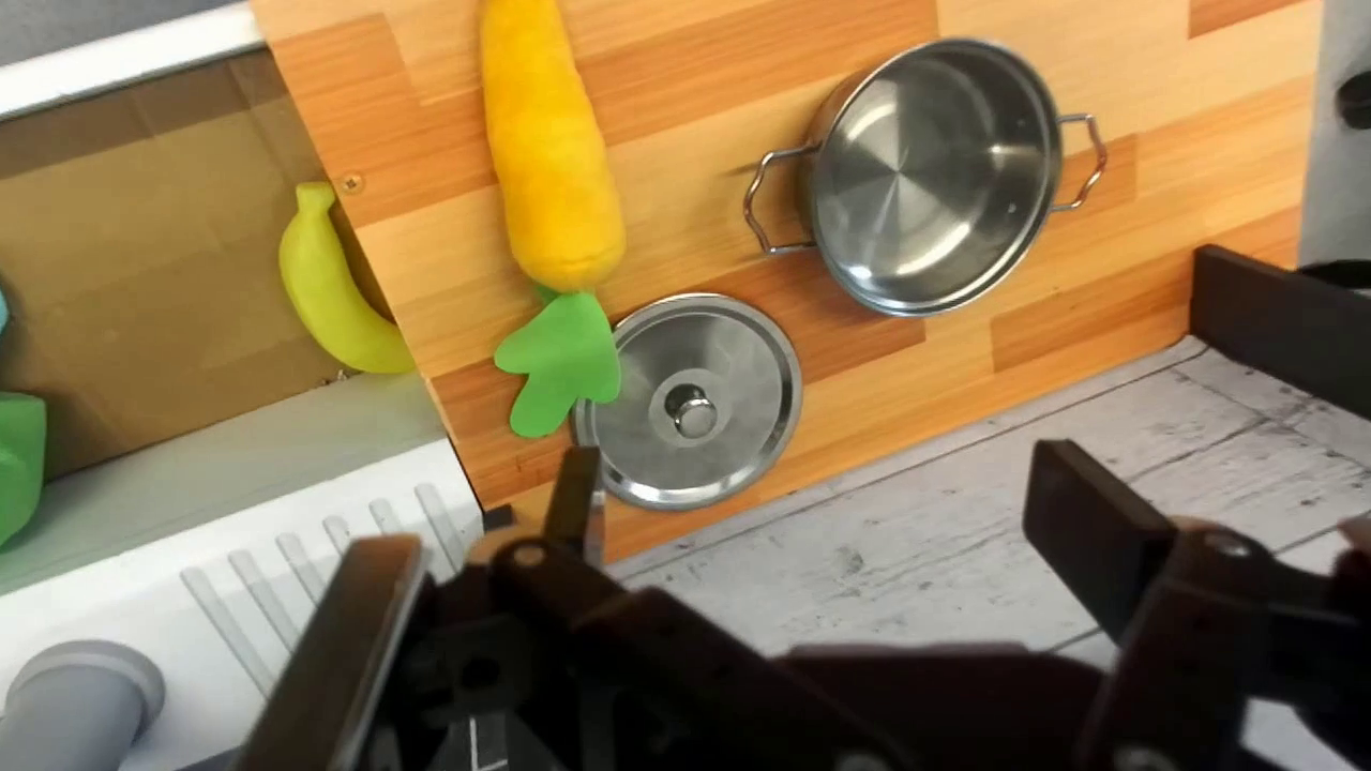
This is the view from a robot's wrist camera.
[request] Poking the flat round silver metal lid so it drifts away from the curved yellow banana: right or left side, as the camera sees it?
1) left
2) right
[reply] 1
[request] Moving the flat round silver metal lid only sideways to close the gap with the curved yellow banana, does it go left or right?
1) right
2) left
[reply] 2
